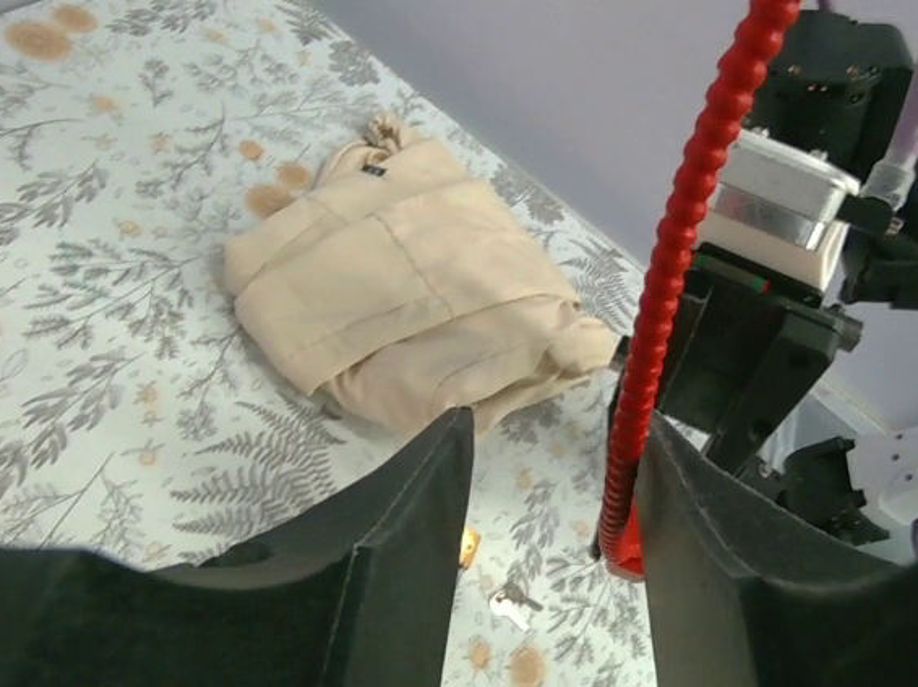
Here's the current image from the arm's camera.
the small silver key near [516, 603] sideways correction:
left: 3.2 cm
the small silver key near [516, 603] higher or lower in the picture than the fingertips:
lower
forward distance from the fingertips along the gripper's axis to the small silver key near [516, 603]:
9.1 cm
